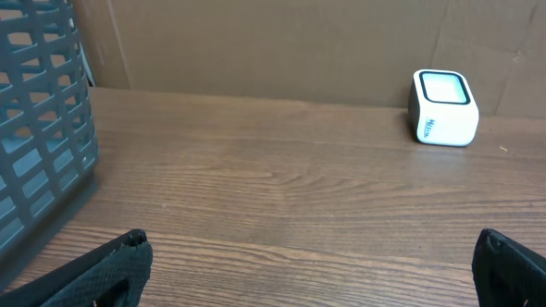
my fingertips and the grey slatted basket @ <48, 139>: how far apart? In cm, please. No need to be exact. Format: JSON
Answer:
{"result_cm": 29}
